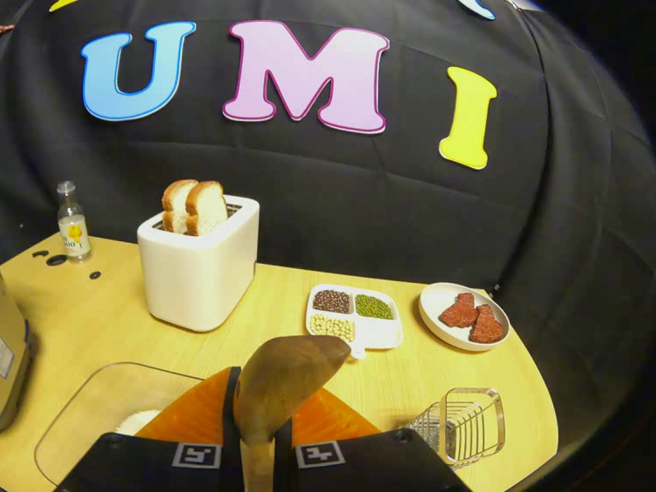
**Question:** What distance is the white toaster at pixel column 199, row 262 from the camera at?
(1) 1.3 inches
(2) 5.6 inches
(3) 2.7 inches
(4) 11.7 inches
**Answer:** (4)

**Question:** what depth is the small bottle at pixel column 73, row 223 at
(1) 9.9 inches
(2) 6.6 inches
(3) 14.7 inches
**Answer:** (3)

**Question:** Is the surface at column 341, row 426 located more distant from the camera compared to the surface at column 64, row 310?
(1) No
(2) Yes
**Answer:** (1)

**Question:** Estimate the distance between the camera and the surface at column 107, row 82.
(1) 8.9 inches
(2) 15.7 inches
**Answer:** (2)

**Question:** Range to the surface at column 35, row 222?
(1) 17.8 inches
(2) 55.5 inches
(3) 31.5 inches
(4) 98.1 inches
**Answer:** (1)

